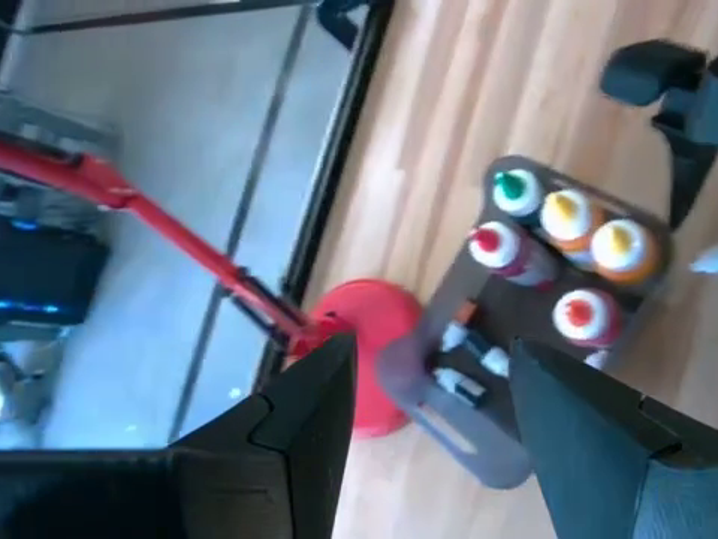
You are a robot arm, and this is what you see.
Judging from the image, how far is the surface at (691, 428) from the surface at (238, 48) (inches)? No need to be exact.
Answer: 99 in
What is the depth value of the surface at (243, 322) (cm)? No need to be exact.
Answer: 194 cm
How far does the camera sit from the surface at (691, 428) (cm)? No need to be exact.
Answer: 6 cm
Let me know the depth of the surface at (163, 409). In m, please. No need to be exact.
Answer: 2.16 m
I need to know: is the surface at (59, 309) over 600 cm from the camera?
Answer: No
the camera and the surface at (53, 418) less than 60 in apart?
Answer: No
